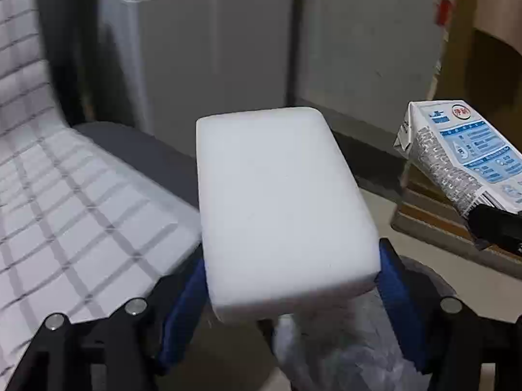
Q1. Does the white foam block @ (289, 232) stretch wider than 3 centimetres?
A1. yes

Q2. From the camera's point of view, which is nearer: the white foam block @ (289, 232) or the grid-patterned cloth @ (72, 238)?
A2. the white foam block

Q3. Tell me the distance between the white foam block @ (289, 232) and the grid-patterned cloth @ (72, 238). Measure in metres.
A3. 0.196 metres

